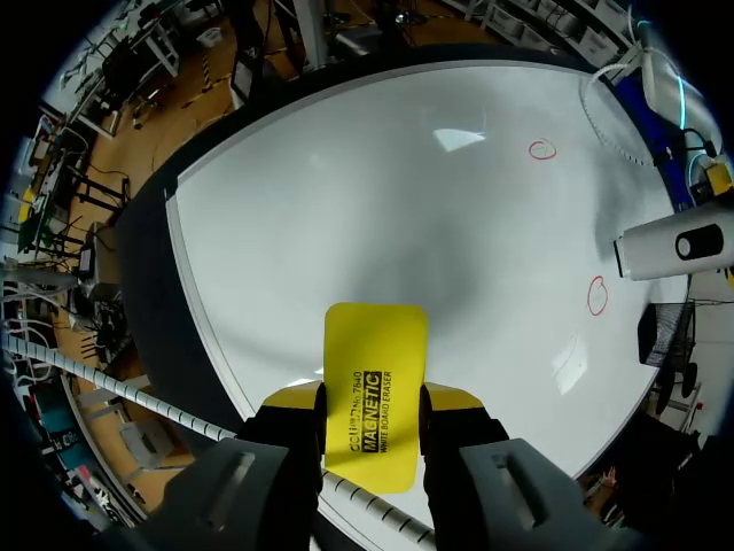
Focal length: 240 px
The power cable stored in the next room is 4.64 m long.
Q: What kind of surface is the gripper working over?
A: A glossy white board or tabletop
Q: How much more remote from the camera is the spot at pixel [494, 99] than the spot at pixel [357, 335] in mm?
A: 87 mm
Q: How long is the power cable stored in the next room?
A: The power cable is 4.64 m long.
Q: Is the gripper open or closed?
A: The gripper is closed around a yellow object.
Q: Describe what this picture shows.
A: A robot gripper holds a yellow magnetic whiteboard eraser over a white surface with two small red circles drawn on it, in a cluttered workspace.
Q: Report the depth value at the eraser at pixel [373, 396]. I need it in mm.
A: 99 mm
